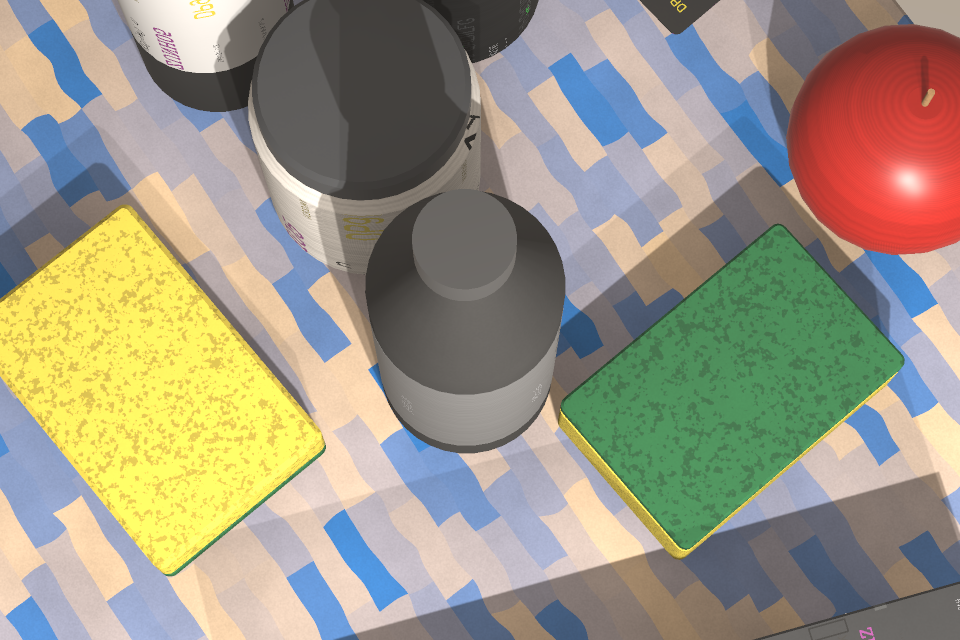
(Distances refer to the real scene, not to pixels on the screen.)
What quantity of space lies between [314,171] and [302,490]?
131 millimetres

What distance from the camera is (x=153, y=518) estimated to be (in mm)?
712

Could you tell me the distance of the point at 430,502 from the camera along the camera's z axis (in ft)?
2.422

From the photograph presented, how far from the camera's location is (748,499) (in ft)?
2.344

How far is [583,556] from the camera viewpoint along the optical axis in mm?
733

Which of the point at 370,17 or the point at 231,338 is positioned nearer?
the point at 370,17

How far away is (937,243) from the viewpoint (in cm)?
71.9

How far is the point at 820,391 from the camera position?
716 millimetres

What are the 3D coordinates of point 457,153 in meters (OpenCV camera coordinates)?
(-0.007, -0.055, 0.686)

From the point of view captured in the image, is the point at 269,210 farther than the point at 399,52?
Yes

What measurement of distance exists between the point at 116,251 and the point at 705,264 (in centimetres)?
21.3

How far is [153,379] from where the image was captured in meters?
0.724

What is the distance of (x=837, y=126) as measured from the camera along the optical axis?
70.5 cm

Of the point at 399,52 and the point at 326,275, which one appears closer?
the point at 399,52

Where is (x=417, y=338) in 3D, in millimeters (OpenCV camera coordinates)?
(-19, 6, 623)

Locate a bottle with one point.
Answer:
(465, 318)

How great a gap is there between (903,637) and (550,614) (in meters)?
0.128

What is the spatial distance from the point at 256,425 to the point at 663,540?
14.7 centimetres
